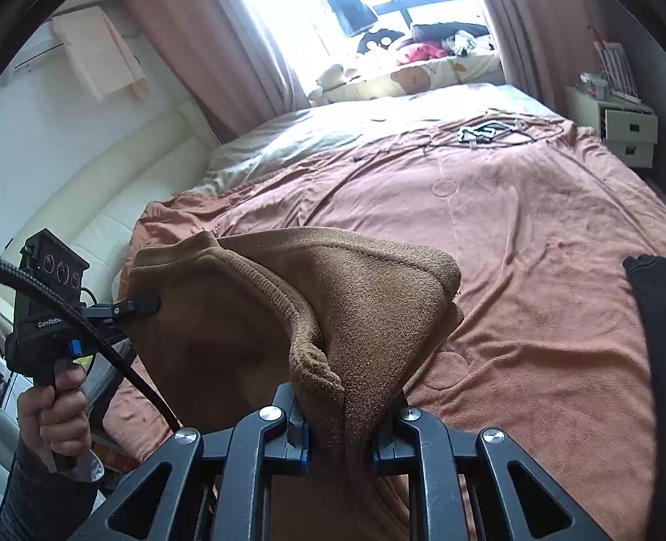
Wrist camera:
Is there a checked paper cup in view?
no
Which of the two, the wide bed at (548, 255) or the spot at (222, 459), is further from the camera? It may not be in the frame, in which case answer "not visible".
wide bed at (548, 255)
